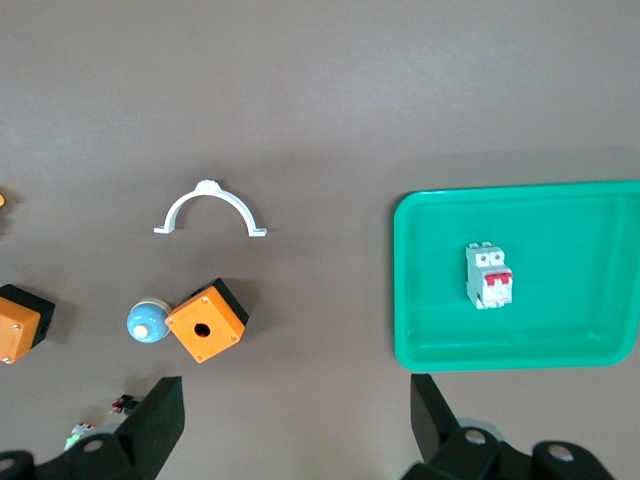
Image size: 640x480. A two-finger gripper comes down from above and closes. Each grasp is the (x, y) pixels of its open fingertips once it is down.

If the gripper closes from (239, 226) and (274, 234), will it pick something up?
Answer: Yes

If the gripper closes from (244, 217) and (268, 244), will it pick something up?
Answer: No

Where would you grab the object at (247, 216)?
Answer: [[208, 172], [210, 200]]

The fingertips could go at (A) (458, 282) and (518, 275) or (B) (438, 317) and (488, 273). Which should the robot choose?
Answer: A

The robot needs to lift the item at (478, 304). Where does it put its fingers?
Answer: [[462, 280], [513, 272]]

